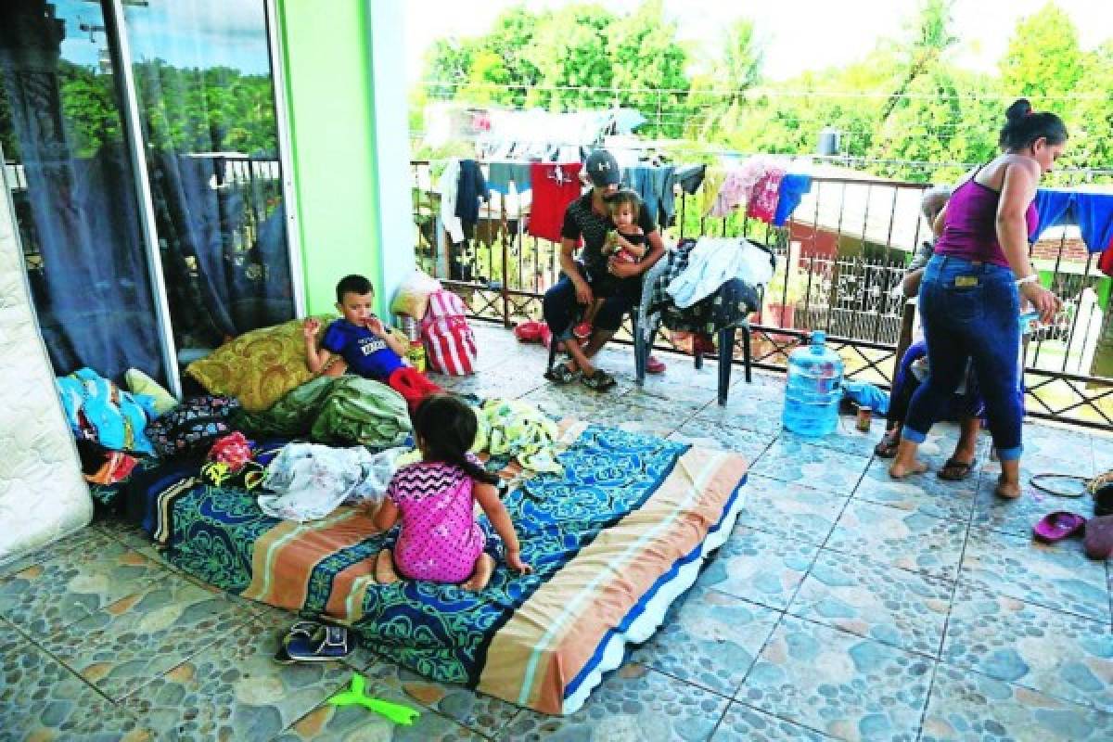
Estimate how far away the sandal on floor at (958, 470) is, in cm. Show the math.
Edges: (937, 476), (976, 460)
True span parallel to the image plane ≈ 17.6 cm
Span in the image = √((976 - 937)² + (476 - 460)²) = 42 px
Focal length ≈ 800 px
Depth = focal length × true span / span in the image = 800 × 17.6 / 42 = 335.2 cm
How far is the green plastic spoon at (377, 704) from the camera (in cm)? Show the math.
Edges: (336, 693), (418, 716)
True span parallel to the image plane ≈ 22.0 cm
Span in the image = √((418 - 336)² + (716 - 693)²) = 85 px
Depth = focal length × true span / span in the image = 800 × 22.0 / 85 = 207.1 cm
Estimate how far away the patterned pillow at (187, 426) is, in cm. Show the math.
Edges: (154, 451), (235, 400)
True span parallel to the image plane ≈ 38.8 cm
Span in the image = √((235 - 154)² + (451 - 400)²) = 96 px
Depth = focal length × true span / span in the image = 800 × 38.8 / 96 = 323.3 cm
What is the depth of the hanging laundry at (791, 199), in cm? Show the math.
Edges: (792, 173), (781, 226)
True span parallel to the image plane ≈ 31.1 cm
Span in the image = √((792 - 781)² + (226 - 173)²) = 54 px
Depth = focal length × true span / span in the image = 800 × 31.1 / 54 = 460.7 cm
